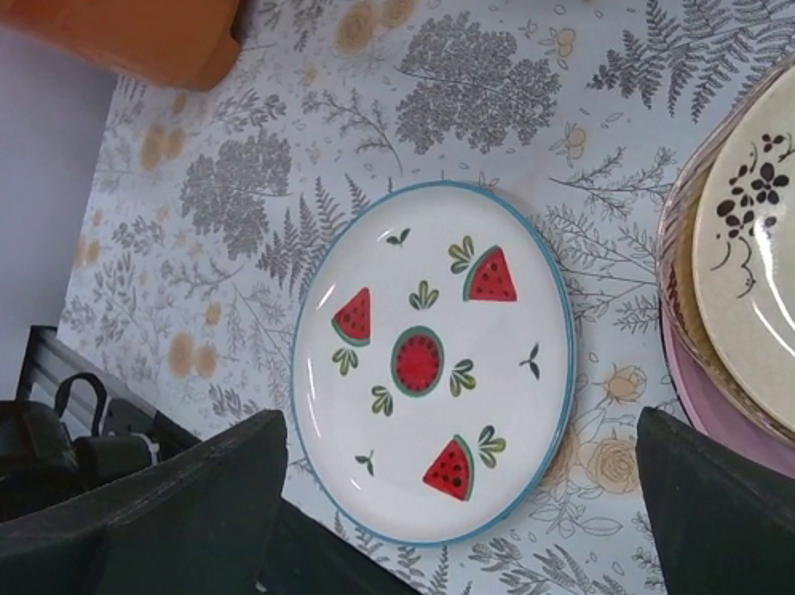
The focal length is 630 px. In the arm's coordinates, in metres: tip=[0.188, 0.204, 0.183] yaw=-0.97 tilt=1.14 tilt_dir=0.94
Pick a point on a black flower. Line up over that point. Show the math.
Black flower: at (770, 179)
Going straight down, the gripper lands at: (686, 434)
Gap right in the image: about 0.050 m
Gap up in the image: about 0.094 m
Image right, in the arm's axes = (cos(yaw), sin(yaw)) = (cos(-0.97), sin(-0.97)) = (0.565, -0.825)
Image up, in the arm's axes = (-sin(yaw), cos(yaw)) = (0.825, 0.565)
Move = gap right * image right + gap up * image up = 0.050 * (0.565, -0.825) + 0.094 * (0.825, 0.565) = (0.106, 0.012) m
Target = tip + move = (0.188, 0.204) + (0.106, 0.012) = (0.294, 0.216) m
Distance to move = sqrt(0.106^2 + 0.012^2) = 0.107 m
Already lined up (within 0.02 m)? 0.107 >= 0.02, so no
